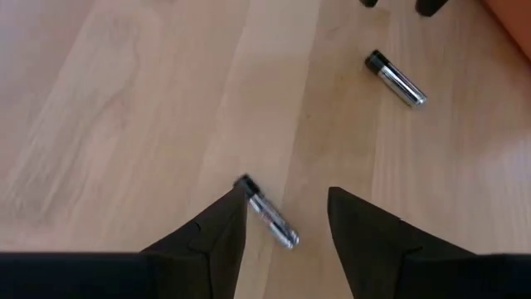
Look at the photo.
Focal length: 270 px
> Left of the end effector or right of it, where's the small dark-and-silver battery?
Right.
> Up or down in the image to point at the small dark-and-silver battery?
Up.
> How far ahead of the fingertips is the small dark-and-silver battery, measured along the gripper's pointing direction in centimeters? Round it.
8 centimetres.
